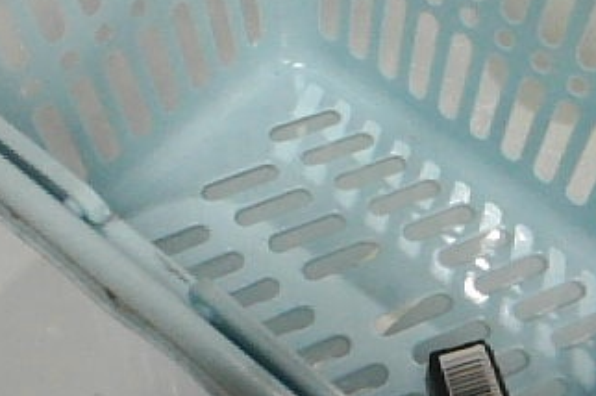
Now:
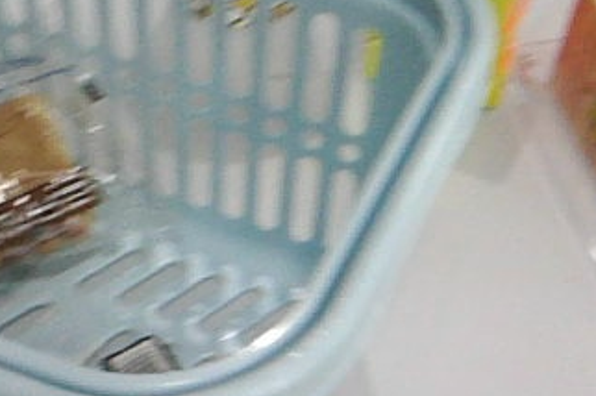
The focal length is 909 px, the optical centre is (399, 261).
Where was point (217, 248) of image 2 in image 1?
[547, 227]
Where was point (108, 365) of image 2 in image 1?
[435, 365]
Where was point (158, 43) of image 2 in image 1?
[551, 15]
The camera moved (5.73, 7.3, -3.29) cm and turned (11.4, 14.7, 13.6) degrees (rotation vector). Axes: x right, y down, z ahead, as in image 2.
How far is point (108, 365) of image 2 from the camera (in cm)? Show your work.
Same point in image 1: (435, 365)
Lens distortion: small
Corrected for the turn = (435, 365) rotated by (-11.4, -14.7, -13.6) degrees = (244, 575)
Shift in y = 575 - 365 = 210 px
Pixels from centre = 575 - 261 = 314 px
Depth = (focal length · move down - pixels from centre · move ahead) / shift = (909 · 7.3 - 314 · (-3.29)) / 210 = (6635.7 - (-1033.06)) / 210 = 7668.76 / 210 = 36.5 cm
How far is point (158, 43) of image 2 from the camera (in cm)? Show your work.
Same point in image 1: (551, 15)
Lens distortion: small
Corrected for the turn = (551, 15) rotated by (-11.4, -14.7, -13.6) degrees = (278, 201)
Shift in y = 201 - 43 = 158 px
Pixels from centre = 201 - 261 = -60 px
Depth = (focal length · move down - pixels from centre · move ahead) / shift = (909 · 7.3 - (-60) · (-3.29)) / 158 = (6635.7 - 197.4) / 158 = 6438.3 / 158 = 40.7 cm
